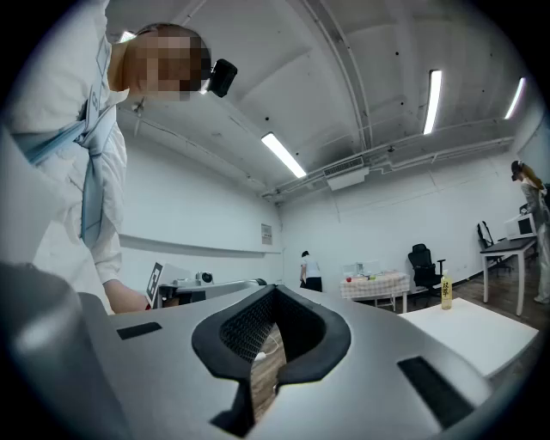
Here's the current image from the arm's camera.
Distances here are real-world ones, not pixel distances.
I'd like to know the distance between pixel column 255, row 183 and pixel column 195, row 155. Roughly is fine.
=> About 1.5 metres.
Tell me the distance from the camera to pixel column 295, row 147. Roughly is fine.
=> About 2.5 metres.
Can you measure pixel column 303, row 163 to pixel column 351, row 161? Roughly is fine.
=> About 1.1 metres.
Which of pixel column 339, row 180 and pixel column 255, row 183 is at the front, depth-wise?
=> Pixel column 339, row 180.
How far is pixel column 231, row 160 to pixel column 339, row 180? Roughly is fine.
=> About 2.4 metres.
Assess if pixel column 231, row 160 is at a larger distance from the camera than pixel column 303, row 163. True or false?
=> False.
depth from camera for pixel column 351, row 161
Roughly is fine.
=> About 2.3 metres.
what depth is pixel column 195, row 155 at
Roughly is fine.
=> About 2.1 metres.
